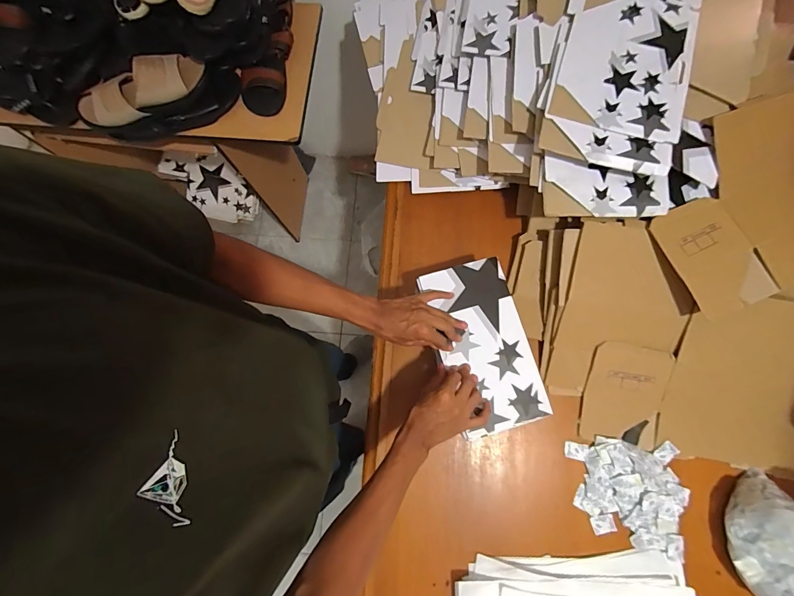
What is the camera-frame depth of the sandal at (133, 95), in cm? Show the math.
Edge pixels: (84, 120), (203, 64)
True size across the view ~ 29.0 cm
Apparent size = sqrt((203 - 84)**2 + (120 - 64)**2) = 132 px
Focal length ~ 360 px
Distance = focal length * true size / apparent size = 360 * 29.0 / 132 = 79.1 cm
